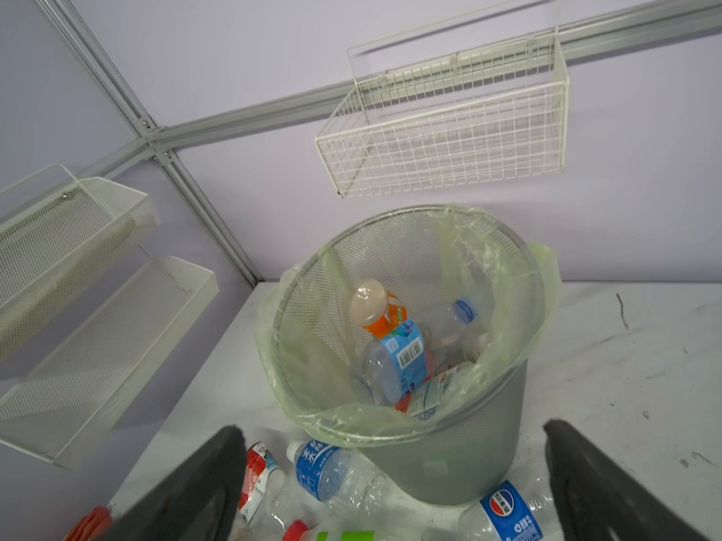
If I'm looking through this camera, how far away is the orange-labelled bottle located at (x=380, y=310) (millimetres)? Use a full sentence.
Relative to the camera, the orange-labelled bottle located at (x=380, y=310) sits at a depth of 395 millimetres.
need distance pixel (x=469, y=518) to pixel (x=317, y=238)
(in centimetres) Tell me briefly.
Pixel (x=469, y=518) and pixel (x=317, y=238) are 56 centimetres apart.
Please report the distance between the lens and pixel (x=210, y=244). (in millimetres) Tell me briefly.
Looking through the camera, pixel (x=210, y=244) is about 820 millimetres away.
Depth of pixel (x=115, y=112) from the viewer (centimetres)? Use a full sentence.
From the viewpoint of this photo, pixel (x=115, y=112) is 64 centimetres away.
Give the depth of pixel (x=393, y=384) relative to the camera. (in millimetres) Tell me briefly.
Pixel (x=393, y=384) sits 374 millimetres from the camera.
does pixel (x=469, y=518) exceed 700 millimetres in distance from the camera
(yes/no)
no
